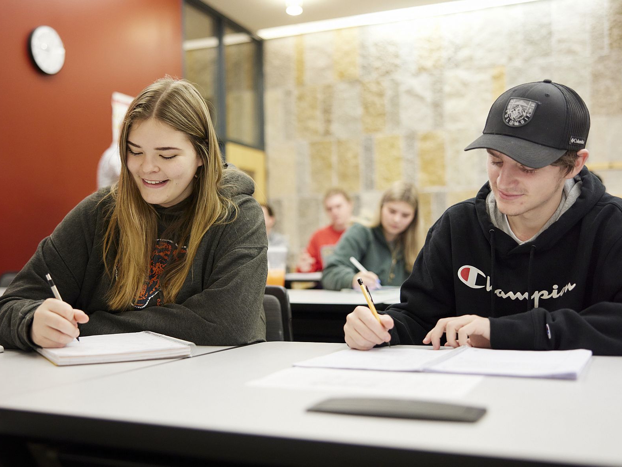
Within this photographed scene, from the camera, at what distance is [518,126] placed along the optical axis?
133 centimetres

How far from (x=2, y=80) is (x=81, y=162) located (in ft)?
2.41

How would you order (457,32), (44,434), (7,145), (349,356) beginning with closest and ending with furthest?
1. (44,434)
2. (349,356)
3. (7,145)
4. (457,32)

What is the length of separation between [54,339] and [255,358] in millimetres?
398

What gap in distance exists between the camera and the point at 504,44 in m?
5.77

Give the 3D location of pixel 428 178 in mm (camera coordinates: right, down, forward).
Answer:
(1135, -535, 6029)

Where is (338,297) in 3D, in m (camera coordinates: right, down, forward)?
(0.12, 0.28, 2.74)

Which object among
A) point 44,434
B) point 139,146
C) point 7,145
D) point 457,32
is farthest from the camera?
point 457,32

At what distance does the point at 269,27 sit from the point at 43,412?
6093 mm

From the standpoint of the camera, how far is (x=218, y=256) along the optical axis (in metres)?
1.51

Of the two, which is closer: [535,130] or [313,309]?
[535,130]

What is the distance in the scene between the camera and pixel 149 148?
4.93 ft

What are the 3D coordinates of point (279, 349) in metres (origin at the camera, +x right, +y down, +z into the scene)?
(-0.06, 0.24, 1.29)

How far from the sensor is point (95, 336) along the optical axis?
53.3 inches

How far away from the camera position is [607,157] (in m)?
5.50

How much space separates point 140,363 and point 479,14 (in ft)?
18.3

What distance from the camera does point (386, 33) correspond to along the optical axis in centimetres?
614

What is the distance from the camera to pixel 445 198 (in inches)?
235

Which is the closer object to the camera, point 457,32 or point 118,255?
point 118,255

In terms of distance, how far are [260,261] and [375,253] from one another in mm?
2110

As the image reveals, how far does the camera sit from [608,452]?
22.5 inches

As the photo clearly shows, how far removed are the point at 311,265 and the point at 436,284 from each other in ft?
10.2

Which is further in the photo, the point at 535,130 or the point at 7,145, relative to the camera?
the point at 7,145
